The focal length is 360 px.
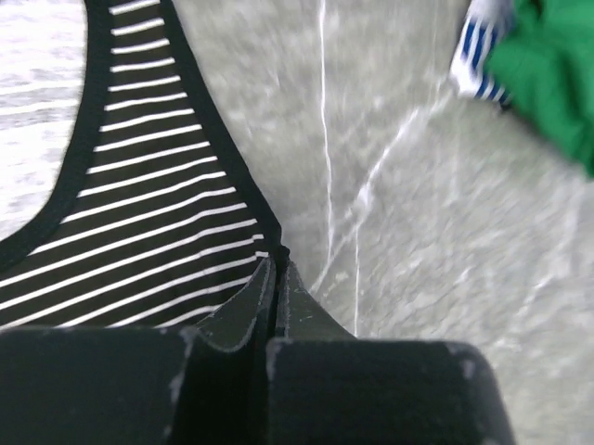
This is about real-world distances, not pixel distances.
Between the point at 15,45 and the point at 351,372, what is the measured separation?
0.22m

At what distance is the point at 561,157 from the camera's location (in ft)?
1.07

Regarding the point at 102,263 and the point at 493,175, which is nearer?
the point at 102,263

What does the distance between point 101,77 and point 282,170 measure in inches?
4.19

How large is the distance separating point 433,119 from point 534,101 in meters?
0.07

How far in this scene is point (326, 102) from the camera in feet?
0.77

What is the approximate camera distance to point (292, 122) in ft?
0.73

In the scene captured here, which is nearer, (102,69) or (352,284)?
(102,69)

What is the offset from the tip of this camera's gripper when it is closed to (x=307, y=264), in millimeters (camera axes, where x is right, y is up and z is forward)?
(13, -7, 74)

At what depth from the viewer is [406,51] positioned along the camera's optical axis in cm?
26.1

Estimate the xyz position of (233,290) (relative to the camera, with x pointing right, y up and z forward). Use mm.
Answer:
(-35, -37, 203)

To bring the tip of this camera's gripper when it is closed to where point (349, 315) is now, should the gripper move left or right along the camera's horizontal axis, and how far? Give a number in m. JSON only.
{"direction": "right", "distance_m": 0.040}

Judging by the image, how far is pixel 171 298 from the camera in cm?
18.9

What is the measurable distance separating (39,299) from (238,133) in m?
0.13

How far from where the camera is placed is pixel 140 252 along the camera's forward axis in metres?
0.18

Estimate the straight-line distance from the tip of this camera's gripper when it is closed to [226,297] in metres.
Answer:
0.07

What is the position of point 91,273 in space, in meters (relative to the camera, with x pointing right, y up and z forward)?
(-0.099, -0.023, 0.175)

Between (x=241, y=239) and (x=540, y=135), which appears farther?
(x=540, y=135)

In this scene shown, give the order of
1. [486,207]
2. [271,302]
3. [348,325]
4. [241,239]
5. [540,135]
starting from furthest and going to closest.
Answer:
[540,135] → [486,207] → [348,325] → [241,239] → [271,302]

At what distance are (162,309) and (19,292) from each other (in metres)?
0.06

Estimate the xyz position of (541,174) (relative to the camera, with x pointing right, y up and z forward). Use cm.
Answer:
(21.5, 4.4, 31.4)

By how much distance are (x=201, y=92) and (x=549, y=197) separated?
0.30 meters

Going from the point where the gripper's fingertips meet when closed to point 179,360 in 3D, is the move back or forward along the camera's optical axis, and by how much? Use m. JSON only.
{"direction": "back", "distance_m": 0.114}

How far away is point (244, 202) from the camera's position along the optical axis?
0.21 metres

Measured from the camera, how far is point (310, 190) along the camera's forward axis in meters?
0.23

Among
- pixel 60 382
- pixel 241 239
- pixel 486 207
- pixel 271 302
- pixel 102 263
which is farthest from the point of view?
pixel 486 207

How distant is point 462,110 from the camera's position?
0.28m
